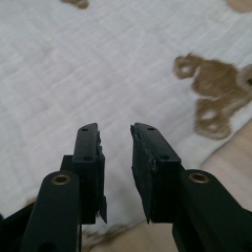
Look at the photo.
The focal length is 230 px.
- Of the cloth located at [75, 74] and point [6, 15], which one is farther from the camera?
= point [6, 15]
- How far is point [121, 86] from the cloth located at [75, 74]? Report lengths in centimetres. Digits only.
= 3.7
- Can you tell how far point [121, 86] is from the camera? Report lengths in centimetres. Digits only.
= 16.5
- So is point [8, 35] further from the camera than 13 centimetres, would you say? Return a boolean.
= True
- Find the distance between point [172, 140] and the camera. Report lengths in centimetres. Digits only.
= 14.7
- For this image, is the camera closer to point [131, 141] or not, when compared with point [9, 54]? Return a boolean.
= True
